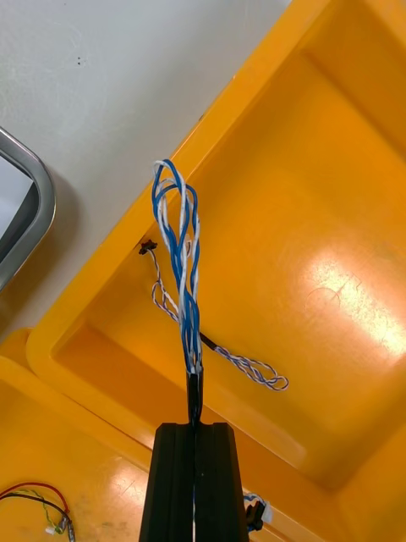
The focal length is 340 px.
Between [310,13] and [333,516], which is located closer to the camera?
[310,13]

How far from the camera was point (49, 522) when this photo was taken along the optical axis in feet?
0.999

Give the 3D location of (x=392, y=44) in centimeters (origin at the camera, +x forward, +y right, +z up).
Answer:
(19.8, 11.8, 13.6)

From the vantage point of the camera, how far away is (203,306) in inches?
10.86

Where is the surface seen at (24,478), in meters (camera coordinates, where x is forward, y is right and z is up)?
(0.295, -0.153, -0.185)

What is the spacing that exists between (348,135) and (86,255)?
0.740ft

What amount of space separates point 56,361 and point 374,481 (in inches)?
11.96

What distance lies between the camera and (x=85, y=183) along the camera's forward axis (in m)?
0.251

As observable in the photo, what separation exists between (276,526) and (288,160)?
0.280 meters

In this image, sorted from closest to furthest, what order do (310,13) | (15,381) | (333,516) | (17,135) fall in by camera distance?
(310,13) < (15,381) < (17,135) < (333,516)

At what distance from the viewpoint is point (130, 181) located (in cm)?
25.4

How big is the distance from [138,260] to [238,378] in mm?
134

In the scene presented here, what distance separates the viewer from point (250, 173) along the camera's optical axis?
0.847ft

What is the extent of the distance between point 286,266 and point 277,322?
0.159 feet

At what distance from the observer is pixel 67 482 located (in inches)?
11.79

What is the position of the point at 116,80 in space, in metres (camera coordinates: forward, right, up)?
(0.238, -0.057, 0.137)

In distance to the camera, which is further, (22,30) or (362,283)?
(362,283)

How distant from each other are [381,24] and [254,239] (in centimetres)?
15.3

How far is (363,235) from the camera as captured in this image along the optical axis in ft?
0.903

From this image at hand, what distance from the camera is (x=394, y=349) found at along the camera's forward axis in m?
0.298

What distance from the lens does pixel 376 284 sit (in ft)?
0.932

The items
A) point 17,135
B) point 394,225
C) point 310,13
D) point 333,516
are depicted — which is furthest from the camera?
point 333,516

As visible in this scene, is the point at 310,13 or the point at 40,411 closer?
the point at 310,13
